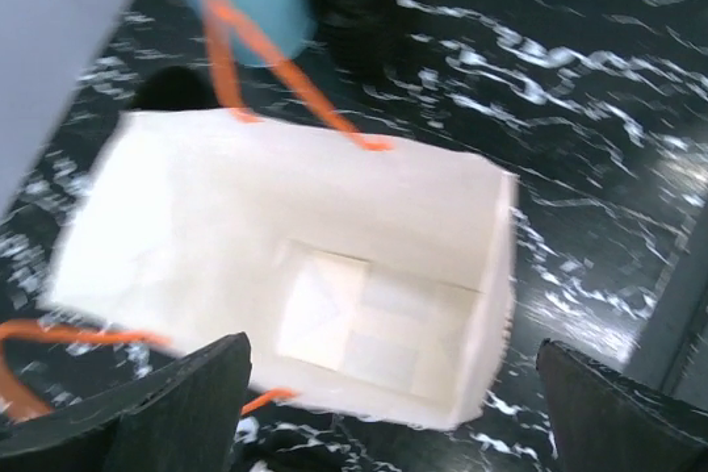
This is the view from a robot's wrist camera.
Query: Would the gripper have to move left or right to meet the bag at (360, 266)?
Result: Left
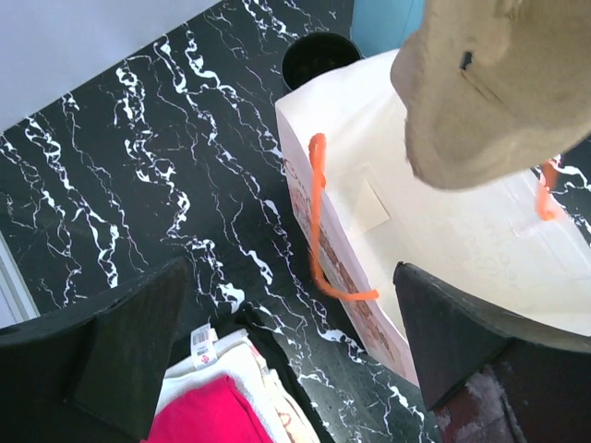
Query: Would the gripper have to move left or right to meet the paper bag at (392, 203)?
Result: Right
